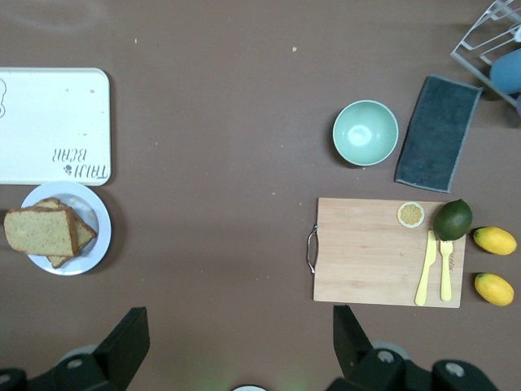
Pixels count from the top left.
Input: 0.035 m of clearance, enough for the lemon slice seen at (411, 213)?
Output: no
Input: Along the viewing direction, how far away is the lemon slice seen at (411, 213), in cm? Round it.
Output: 69 cm
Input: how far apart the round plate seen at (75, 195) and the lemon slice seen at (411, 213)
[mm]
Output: 758 mm
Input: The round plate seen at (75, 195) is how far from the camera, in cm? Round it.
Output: 72 cm
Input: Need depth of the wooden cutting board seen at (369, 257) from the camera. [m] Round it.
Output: 0.70 m
